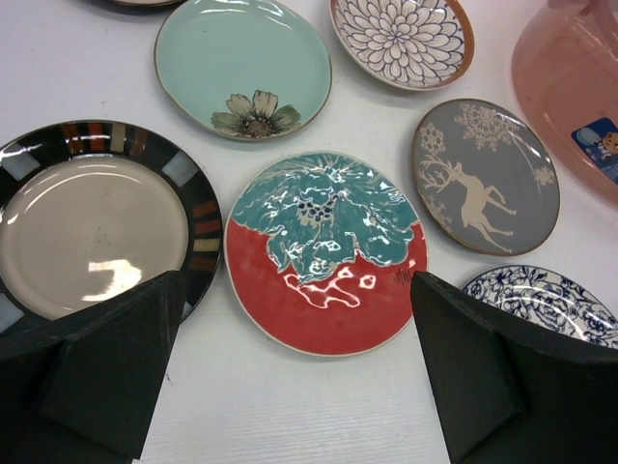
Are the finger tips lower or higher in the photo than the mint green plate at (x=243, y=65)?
lower

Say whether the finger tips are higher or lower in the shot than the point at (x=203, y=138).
lower

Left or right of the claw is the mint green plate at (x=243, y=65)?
left

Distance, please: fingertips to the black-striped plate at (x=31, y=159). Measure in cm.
roughly 31.8cm

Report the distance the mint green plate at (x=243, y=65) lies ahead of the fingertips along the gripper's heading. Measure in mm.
roughly 343mm

